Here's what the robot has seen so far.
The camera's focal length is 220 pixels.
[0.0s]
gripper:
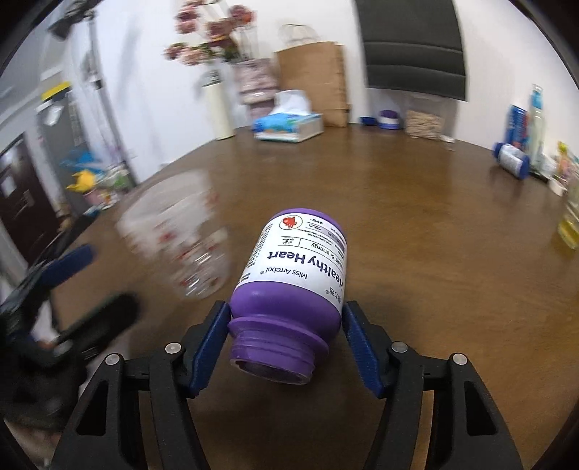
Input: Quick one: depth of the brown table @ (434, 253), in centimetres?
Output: 17.6
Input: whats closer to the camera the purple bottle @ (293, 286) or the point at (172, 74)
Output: purple bottle @ (293, 286)
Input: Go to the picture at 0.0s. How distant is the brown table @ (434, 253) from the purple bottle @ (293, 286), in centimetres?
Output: 15.7
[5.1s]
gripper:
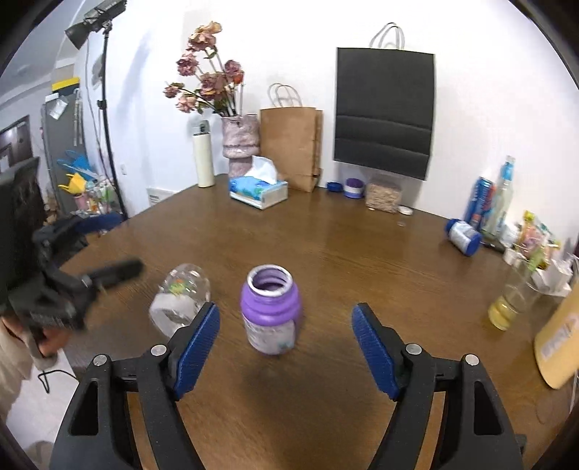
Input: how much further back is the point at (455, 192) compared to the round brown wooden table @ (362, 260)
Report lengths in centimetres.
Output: 12.4
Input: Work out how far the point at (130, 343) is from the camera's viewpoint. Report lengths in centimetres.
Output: 23.1
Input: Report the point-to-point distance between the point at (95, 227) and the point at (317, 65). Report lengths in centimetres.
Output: 69.5
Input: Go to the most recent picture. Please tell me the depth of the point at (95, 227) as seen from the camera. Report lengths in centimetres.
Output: 17.7
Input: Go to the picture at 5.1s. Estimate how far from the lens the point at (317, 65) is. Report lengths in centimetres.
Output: 50.6
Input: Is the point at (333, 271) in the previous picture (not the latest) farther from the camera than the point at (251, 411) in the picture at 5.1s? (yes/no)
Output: no
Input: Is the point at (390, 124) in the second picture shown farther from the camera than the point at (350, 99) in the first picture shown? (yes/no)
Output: no
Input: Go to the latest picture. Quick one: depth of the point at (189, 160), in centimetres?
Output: 95.9
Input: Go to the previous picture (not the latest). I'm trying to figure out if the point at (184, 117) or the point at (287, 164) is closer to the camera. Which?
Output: point at (287, 164)
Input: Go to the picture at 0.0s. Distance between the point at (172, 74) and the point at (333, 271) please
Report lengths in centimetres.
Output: 115.0
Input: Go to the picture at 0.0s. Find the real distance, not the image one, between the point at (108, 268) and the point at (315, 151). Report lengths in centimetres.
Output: 41.1
